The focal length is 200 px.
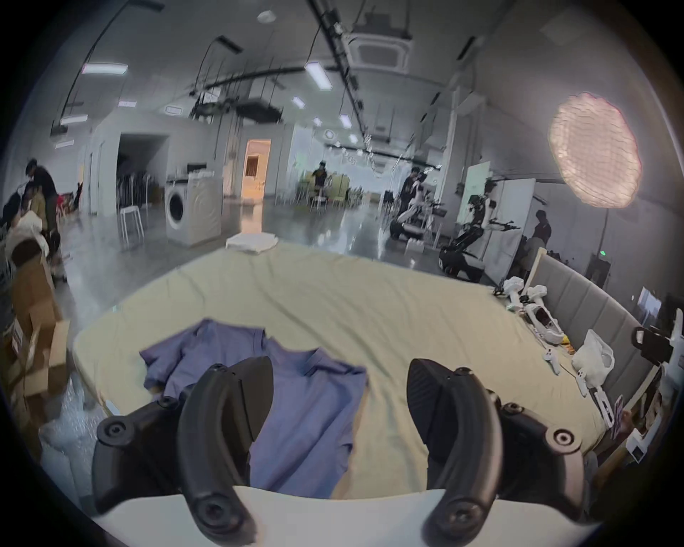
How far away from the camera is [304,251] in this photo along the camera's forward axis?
109.0cm

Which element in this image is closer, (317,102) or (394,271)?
(394,271)

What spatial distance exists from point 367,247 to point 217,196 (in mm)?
2362

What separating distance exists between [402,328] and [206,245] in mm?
2399

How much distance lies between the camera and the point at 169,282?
566mm

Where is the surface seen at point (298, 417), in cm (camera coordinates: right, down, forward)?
(-7.7, 25.3, 29.3)

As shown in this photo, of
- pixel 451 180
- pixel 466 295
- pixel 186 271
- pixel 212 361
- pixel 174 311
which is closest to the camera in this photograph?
pixel 212 361

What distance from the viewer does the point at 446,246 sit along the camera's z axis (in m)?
2.779

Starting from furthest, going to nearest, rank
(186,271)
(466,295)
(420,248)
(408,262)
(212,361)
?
(420,248) → (408,262) → (466,295) → (186,271) → (212,361)

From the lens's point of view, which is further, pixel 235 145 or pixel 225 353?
pixel 235 145

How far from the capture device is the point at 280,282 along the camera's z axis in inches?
28.83

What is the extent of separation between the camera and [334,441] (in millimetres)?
262

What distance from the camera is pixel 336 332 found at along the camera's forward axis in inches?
21.03

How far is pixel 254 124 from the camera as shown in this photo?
5.508 meters

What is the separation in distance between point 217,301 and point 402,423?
0.593 metres

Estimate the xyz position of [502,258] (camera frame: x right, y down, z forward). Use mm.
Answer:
(2519, -247, 2539)

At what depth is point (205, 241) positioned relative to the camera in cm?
213.5

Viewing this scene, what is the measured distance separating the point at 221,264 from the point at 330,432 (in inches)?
30.61

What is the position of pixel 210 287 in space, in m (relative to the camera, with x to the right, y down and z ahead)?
(-0.457, 0.047, 0.604)

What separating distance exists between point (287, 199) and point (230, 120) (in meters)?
3.736

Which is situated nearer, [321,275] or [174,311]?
[174,311]

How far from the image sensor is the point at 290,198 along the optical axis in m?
6.458

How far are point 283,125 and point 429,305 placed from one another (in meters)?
7.435
